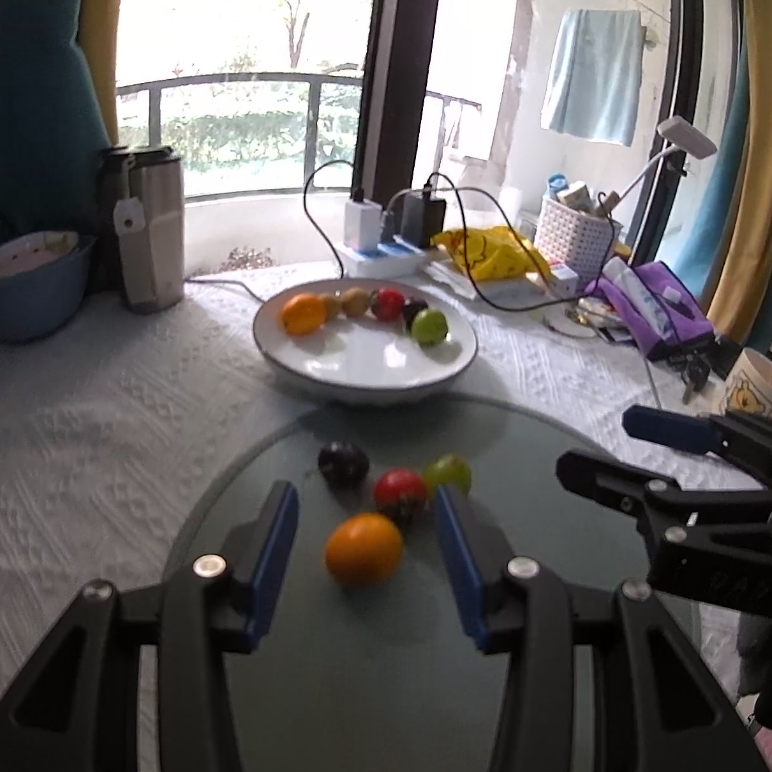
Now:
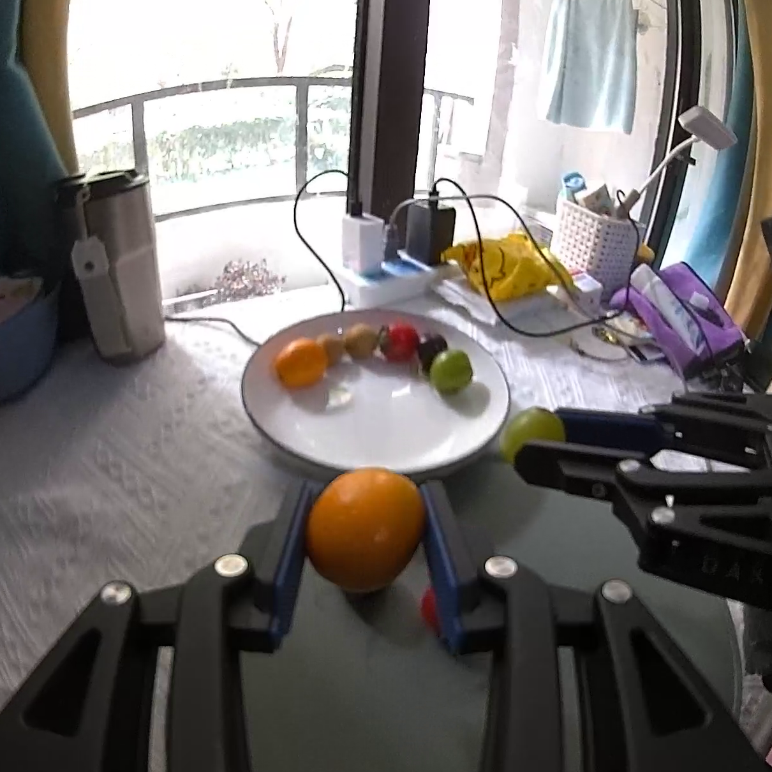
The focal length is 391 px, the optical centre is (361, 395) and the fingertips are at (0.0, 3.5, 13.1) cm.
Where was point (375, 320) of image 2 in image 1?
[368, 286]
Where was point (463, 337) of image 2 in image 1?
[444, 304]
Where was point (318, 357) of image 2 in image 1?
[318, 309]
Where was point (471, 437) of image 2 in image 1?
[441, 377]
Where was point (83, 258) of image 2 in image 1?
[123, 216]
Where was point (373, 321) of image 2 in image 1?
[366, 286]
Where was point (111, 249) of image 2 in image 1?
[148, 211]
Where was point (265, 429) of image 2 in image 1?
[273, 356]
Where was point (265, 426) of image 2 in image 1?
[272, 355]
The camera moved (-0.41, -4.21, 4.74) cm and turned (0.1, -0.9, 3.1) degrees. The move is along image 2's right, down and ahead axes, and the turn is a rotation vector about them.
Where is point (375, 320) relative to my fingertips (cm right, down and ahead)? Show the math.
Same point in image 1: (368, 286)
Lens distortion: too large to triangulate
Estimated depth ~ 31.8 cm
Right of the camera = (x - centre x) * depth / focal length = (375 - 361) * 31.8 / 391 = 1.1 cm
Down from the camera = (y - centre y) * depth / focal length = (320 - 395) * 31.8 / 391 = -6.1 cm
From the fingertips = (right, down, depth) - fingertips = (1.1, -6.1, 31.8) - (0.0, 3.5, 13.1) = (1.1, -9.6, 18.7) cm
Between the fingers? no
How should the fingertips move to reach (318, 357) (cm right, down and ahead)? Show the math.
Same point in image 1: (318, 309)
Lens distortion: small
With the camera's turn undone = (318, 309) rotated by (-0.1, 0.9, -3.1) degrees = (320, 312)
Disparity in y = 312 - 357 = -45 px
Pixels from centre = 312 - 395 = -83 px
Depth = (focal length * move down - pixels from centre * move ahead) / disparity = (391 * (-4.21) - (-83) * 4.74) / (-45) = (-1646.11 - (-393.42)) / (-45) = -1252.69 / (-45) = 27.8 cm
Right of the camera = (x - centre x) * depth / focal length = (318 - 361) * 27.8 / 391 = -3.1 cm
Down from the camera = (y - centre y) * depth / focal length = (357 - 395) * 27.8 / 391 = -2.7 cm
From the fingertips = (right, down, depth) - fingertips = (-3.1, -2.7, 27.8) - (0.0, 3.5, 13.1) = (-3.1, -6.2, 14.7) cm
Between the fingers? no
